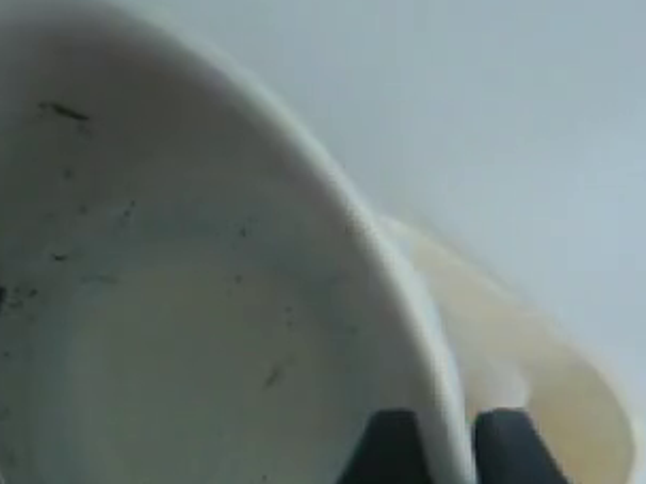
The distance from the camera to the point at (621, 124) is 38.7 centimeters.
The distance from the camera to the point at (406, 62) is 44.1 centimeters.
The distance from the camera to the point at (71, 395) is 16.4 centimeters.
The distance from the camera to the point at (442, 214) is 45.5 centimeters.
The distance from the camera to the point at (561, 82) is 39.7 centimeters.
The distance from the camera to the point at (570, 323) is 43.3 centimeters.
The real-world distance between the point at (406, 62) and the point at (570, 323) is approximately 13.0 centimeters.
